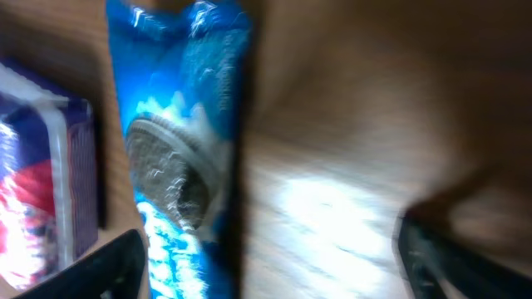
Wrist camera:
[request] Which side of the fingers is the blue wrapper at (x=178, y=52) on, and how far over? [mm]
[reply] 29 mm left.
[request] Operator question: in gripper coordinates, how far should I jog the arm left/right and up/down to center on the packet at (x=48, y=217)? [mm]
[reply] 126 mm left, 31 mm down.
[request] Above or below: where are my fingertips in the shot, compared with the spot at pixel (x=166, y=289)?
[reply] Above.
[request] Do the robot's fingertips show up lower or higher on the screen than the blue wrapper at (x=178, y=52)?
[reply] Lower.
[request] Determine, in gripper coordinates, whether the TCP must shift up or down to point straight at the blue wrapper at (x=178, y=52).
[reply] Up.
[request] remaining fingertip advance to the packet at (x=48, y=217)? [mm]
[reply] About 53 mm.
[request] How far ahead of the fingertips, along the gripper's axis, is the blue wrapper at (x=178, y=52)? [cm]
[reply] About 2.5 cm.
